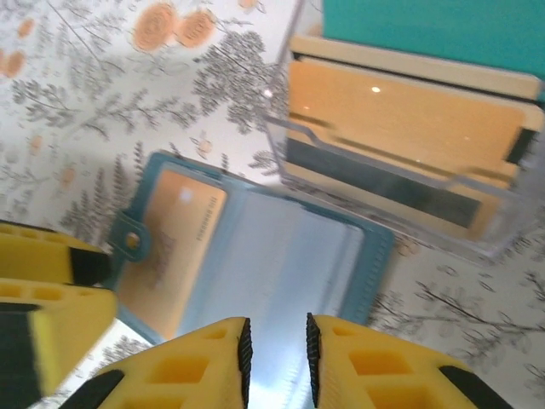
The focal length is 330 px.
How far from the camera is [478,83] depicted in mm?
102

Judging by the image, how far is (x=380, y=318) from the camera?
0.147 m

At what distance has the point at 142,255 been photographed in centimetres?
17.9

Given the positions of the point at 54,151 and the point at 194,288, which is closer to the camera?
the point at 194,288

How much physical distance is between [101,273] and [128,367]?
0.142 m

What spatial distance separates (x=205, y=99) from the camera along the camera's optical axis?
8.38 inches

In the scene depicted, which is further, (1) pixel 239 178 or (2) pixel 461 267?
(1) pixel 239 178

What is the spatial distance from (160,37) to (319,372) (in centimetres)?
25.0

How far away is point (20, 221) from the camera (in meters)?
0.264

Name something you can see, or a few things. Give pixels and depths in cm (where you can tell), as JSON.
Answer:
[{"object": "teal card", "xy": [426, 25], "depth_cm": 11.6}, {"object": "grey-blue panel", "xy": [272, 256], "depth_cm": 16.1}, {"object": "clear plastic stand", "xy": [400, 170]}]

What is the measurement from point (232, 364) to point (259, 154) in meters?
0.137

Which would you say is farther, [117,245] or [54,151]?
[54,151]

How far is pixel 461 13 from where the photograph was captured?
0.355 ft

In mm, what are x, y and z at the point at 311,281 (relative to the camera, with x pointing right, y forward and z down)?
(16, 150, 35)

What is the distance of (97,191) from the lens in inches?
9.27

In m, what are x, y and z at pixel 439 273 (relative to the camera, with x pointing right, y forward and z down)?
(0.071, 0.142, 0.030)

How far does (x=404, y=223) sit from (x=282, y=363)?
8.3cm

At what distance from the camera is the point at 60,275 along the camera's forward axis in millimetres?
177
